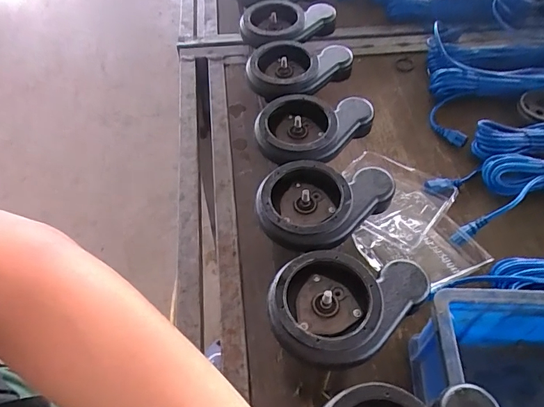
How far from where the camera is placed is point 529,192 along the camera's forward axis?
70.3 centimetres

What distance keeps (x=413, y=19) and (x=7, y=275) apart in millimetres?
1149

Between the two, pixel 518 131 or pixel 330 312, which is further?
pixel 518 131

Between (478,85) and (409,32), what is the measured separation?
274 mm

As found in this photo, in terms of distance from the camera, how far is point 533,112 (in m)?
0.875

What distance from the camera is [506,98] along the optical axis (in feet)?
2.881

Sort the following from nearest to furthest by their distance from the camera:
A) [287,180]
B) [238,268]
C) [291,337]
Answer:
1. [291,337]
2. [287,180]
3. [238,268]

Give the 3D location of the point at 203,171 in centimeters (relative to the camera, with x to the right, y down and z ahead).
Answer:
(-20.1, -9.3, 124.0)

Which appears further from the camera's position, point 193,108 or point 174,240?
point 174,240

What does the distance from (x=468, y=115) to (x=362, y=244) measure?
1.367 feet

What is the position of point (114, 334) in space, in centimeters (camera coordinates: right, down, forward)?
(-8.3, 6.9, 22.4)

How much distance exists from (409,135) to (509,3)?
546 millimetres

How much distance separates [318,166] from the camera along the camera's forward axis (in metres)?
0.535

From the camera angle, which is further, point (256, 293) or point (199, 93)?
point (199, 93)

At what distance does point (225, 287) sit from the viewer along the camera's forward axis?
2.105ft

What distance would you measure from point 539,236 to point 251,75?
558 millimetres

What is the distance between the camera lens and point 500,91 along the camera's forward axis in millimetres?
880

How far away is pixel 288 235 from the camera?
0.486 meters

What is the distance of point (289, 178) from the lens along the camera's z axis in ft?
1.777

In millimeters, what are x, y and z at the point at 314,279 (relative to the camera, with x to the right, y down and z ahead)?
(48, 84, 463)

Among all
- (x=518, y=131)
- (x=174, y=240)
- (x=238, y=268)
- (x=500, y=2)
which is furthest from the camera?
(x=174, y=240)

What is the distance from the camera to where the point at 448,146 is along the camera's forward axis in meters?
0.824

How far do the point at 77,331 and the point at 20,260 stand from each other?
0.047m
